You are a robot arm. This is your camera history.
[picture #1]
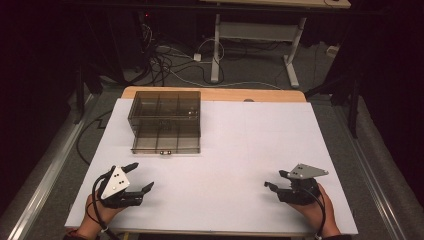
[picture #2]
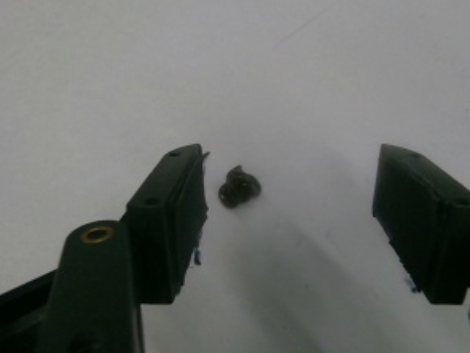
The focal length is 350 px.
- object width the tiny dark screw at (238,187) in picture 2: 1.6 cm
